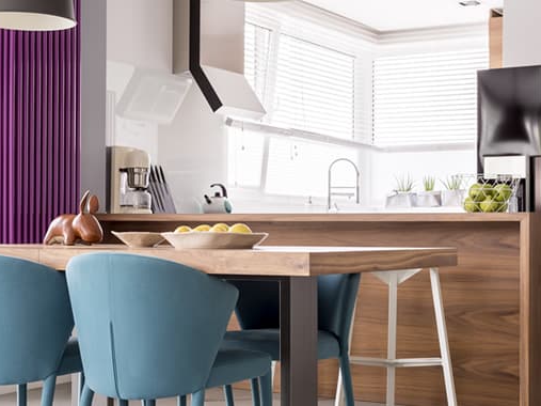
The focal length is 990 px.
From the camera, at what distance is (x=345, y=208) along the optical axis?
8077mm

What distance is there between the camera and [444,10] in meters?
7.85

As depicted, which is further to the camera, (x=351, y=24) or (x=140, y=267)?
(x=351, y=24)

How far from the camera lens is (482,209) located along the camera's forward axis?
14.1 feet

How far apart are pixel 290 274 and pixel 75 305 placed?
0.57 meters

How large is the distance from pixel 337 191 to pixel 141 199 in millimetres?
3173

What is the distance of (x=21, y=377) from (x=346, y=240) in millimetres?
2216

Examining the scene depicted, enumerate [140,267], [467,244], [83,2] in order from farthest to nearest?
[83,2] → [467,244] → [140,267]

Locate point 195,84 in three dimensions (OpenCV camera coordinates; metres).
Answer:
(-0.47, -0.74, 6.21)

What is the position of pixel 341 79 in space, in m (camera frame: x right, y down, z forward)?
(0.60, -1.04, 8.42)

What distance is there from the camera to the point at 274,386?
16.0 ft

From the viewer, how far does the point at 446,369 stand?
3714 mm

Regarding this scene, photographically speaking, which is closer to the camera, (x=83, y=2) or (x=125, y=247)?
(x=125, y=247)

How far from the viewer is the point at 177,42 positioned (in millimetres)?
6021

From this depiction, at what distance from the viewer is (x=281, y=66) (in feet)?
24.4

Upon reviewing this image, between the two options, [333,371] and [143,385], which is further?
[333,371]

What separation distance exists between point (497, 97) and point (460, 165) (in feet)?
8.51

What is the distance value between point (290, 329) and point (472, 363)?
210cm

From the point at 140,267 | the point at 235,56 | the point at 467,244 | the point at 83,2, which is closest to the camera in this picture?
the point at 140,267

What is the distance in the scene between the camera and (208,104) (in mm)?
6211

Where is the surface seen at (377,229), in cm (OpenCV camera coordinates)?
(48, 12, 452)

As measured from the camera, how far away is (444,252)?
2984 millimetres

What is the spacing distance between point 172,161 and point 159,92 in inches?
17.3
